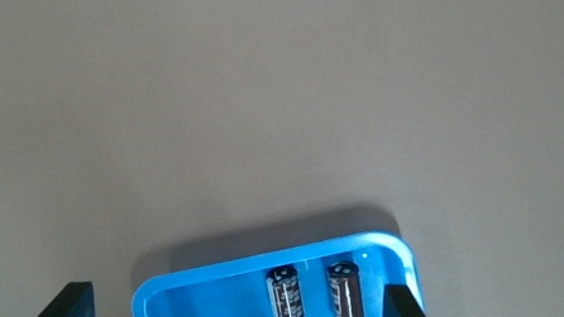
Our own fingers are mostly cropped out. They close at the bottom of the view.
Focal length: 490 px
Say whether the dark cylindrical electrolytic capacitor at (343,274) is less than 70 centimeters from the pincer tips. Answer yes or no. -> Yes.
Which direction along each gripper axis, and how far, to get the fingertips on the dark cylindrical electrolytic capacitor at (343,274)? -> Right 7.7 centimeters / down 9.8 centimeters / forward 27.3 centimeters.
